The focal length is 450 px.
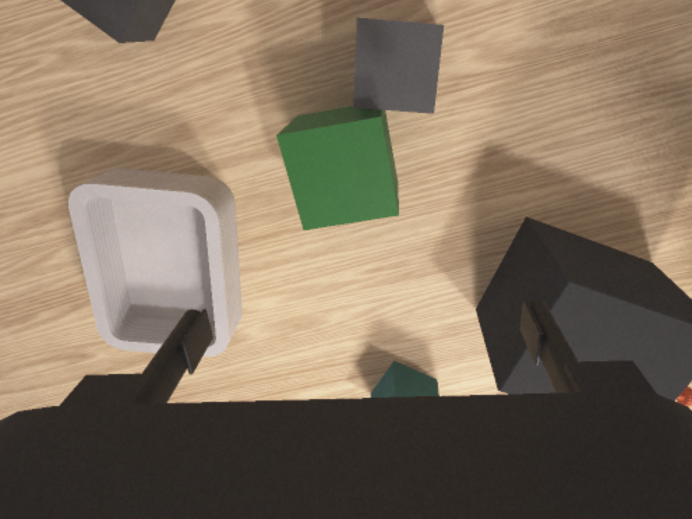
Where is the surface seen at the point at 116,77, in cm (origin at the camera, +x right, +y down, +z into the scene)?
(-12.3, -10.0, 25.4)

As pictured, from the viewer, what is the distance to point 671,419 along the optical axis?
0.204 ft

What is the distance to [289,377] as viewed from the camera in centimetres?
34.5

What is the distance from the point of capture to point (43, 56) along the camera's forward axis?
0.830 feet

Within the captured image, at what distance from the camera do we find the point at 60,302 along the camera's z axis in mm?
332

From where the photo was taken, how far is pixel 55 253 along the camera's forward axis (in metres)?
0.313

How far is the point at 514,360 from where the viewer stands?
22.6 centimetres

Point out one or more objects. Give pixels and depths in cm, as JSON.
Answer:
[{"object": "box", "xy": [593, 311], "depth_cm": 20.4}, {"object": "cube", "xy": [341, 166], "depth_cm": 21.3}, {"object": "tray", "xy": [158, 254], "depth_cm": 30.2}]

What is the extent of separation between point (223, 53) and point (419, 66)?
0.357 ft

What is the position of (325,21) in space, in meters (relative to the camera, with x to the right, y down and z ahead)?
(-0.009, -0.123, 0.227)

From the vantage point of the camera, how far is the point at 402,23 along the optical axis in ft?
0.623

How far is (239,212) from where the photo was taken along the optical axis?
0.934 ft

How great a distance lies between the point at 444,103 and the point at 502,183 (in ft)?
0.194
